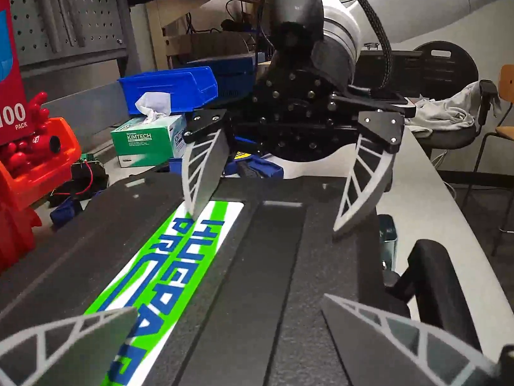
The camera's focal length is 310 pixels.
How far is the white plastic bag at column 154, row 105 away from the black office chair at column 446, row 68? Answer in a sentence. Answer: The 3D distance between the white plastic bag at column 154, row 105 and the black office chair at column 446, row 68 comes to 1773 mm.
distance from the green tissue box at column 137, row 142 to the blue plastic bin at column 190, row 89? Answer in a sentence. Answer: The distance separating the green tissue box at column 137, row 142 and the blue plastic bin at column 190, row 89 is roughly 151 mm.
